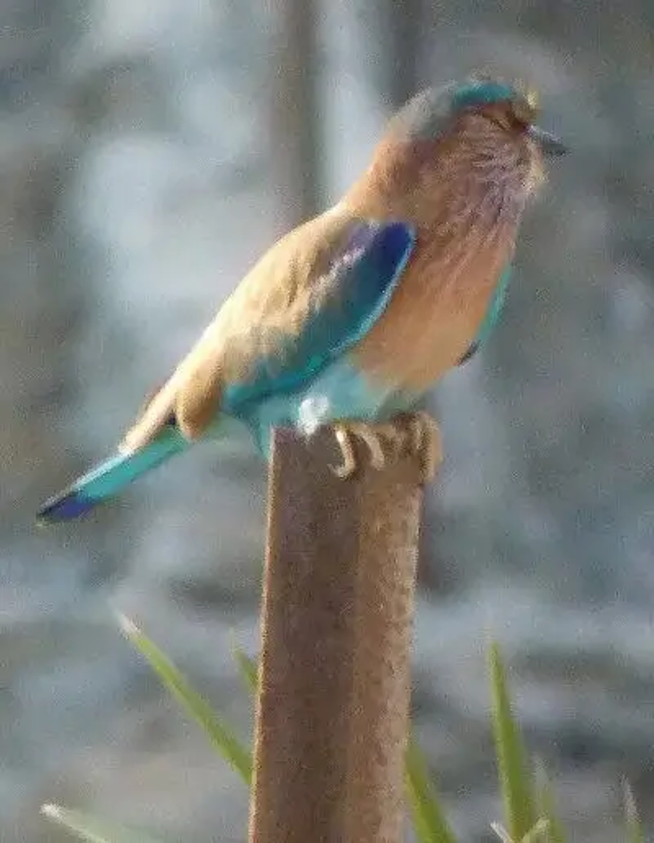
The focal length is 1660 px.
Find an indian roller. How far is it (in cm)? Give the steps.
Position in the image: (357, 293)
Edge pixels: (43, 518), (538, 126)
Span in pixels = sqrt((538 - 43)**2 + (518 - 126)**2) = 631 px
Actual span ~ 28.0 cm
Depth = focal length * actual span / span in pixels = 1660 * 28.0 / 631 = 73.7 cm
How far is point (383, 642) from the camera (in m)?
0.653
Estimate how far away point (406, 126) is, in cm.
74.1
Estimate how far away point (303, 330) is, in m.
0.729
